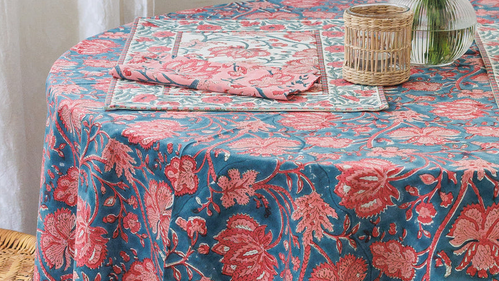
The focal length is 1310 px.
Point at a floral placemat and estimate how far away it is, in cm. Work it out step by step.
Location: (255, 40)
Edges: (118, 63), (383, 92)
Apparent size = sqrt((383 - 118)^2 + (92 - 63)^2) = 267 px
Actual size: about 44.4 cm
Distance from the camera = focal length * actual size / apparent size = 1310 * 44.4 / 267 = 217.8 cm
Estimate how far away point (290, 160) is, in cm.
168.4
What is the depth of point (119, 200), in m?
1.84
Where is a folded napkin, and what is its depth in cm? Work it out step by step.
Location: (227, 73)
Edges: (112, 69), (319, 76)
Apparent size = sqrt((319 - 112)^2 + (76 - 69)^2) = 207 px
Actual size: about 32.2 cm
Distance from the camera = focal length * actual size / apparent size = 1310 * 32.2 / 207 = 203.8 cm
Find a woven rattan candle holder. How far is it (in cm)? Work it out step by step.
Location: (377, 44)
Edges: (375, 84), (379, 5)
Apparent size = sqrt((379 - 375)^2 + (84 - 5)^2) = 79 px
Actual size: about 12.0 cm
Distance from the camera = focal length * actual size / apparent size = 1310 * 12.0 / 79 = 199.0 cm
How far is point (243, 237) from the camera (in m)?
1.75
